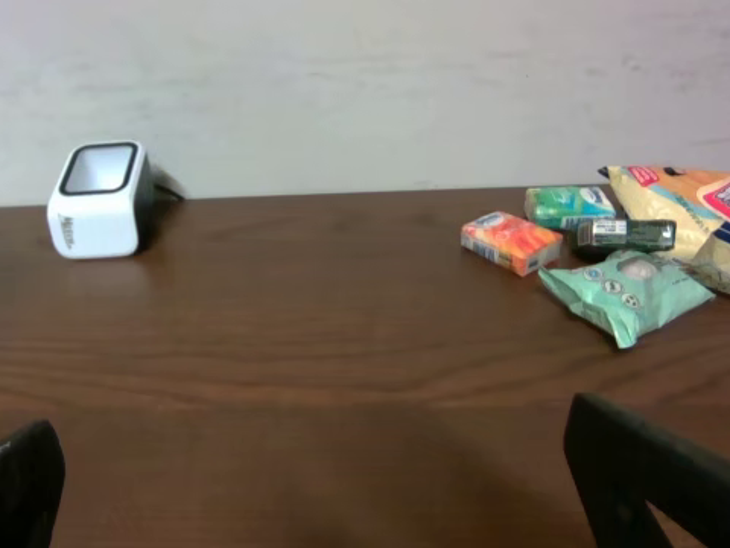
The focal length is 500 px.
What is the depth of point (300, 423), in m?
0.31
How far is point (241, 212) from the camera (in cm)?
58.4
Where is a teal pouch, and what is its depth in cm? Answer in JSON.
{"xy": [625, 289], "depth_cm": 35.1}
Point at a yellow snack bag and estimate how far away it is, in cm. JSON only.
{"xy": [723, 223], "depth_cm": 39.9}
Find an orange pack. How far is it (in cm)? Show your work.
Pixel: (511, 241)
Endpoints: (466, 225), (555, 260)
Apparent size = √((555 − 466)² + (260 − 225)²) = 96 px
Real size ≈ 8.2 cm
Depth = focal length × real size ÷ apparent size = 500 × 8.2 ÷ 96 = 42.7 cm
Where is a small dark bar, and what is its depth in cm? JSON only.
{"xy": [625, 233], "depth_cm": 40.4}
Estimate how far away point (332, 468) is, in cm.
28.2
